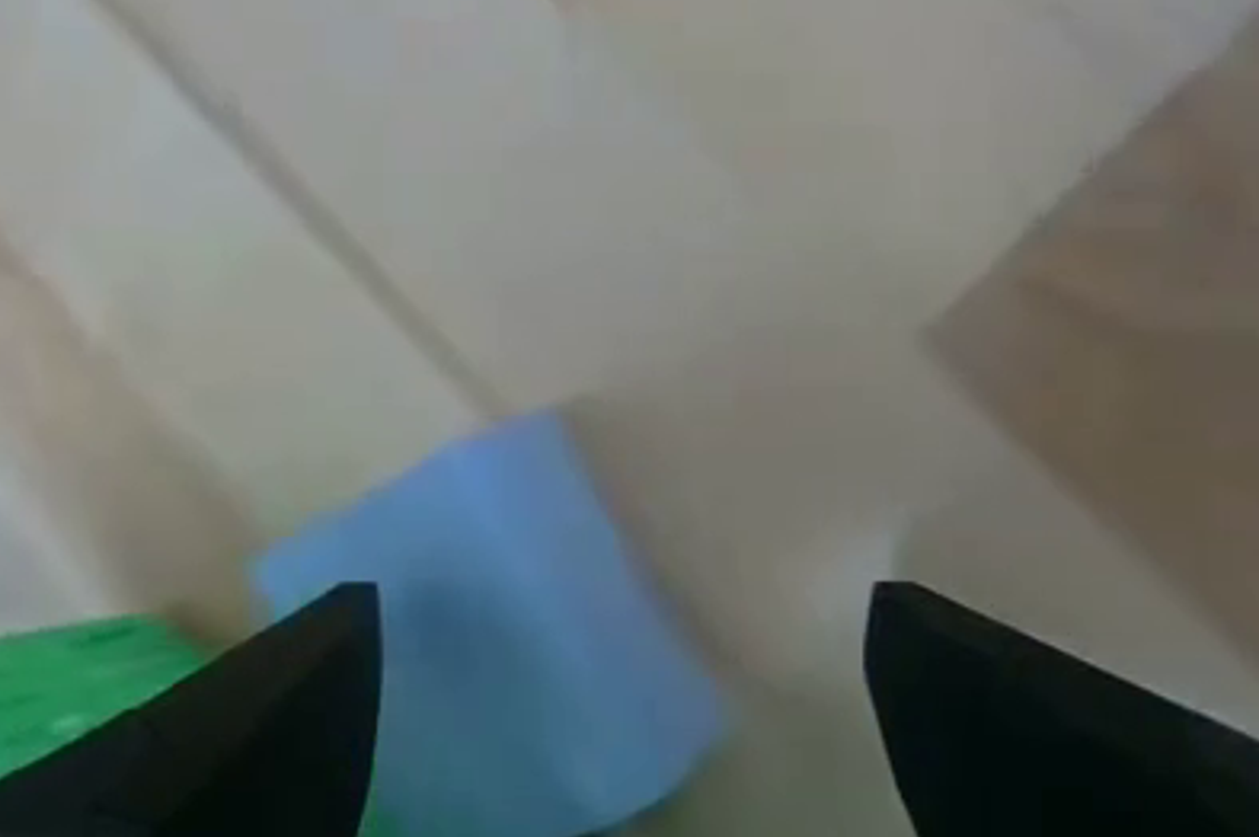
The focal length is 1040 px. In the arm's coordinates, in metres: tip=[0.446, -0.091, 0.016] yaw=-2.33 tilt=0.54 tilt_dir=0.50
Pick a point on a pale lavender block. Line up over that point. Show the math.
Pale lavender block: at (503, 634)
Going straight down, the gripper lands at: (701, 581)
Gap right in the image: about -0.018 m
Gap up in the image: about -0.004 m
Image right, in the arm's axes = (cos(yaw), sin(yaw)) = (cos(-2.33), sin(-2.33)) = (-0.688, -0.725)
Image up, in the arm's axes = (-sin(yaw), cos(yaw)) = (0.725, -0.688)
Move = gap right * image right + gap up * image up = -0.018 * (-0.688, -0.725) + (-0.004) * (0.725, -0.688) = (0.009, 0.016) m
New position = tip + move = (0.446, -0.091) + (0.009, 0.016) = (0.455, -0.075) m
Distance to move = sqrt(0.009^2 + 0.016^2) = 0.018 m
Lined up before moving (within 0.02 m)? 0.018 < 0.02, so yes
